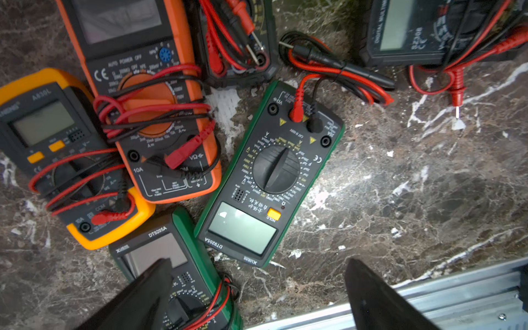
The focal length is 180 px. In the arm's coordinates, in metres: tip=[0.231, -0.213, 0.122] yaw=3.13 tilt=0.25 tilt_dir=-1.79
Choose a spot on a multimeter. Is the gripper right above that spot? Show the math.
Multimeter: pixel (285, 150)
Where the gripper would land: (253, 199)
Error right in the image ≈ 0.028 m
Error up in the image ≈ 0.045 m
Image right, in the arm's axes = (cos(yaw), sin(yaw)) = (cos(3.13), sin(3.13)) = (-1.000, 0.012)
Image up, in the arm's axes = (-sin(yaw), cos(yaw)) = (-0.012, -1.000)
Move = error right * image right + error up * image up = 0.028 * (-1.000, 0.012) + 0.045 * (-0.012, -1.000) = (-0.029, -0.045) m
Goal = tip + move = (0.231, -0.213) + (-0.029, -0.045) = (0.202, -0.258) m
Length of the move = sqrt((-0.029)^2 + (-0.045)^2) = 0.054 m
Lined up (within 0.02 m)? 0.054 >= 0.02, so no
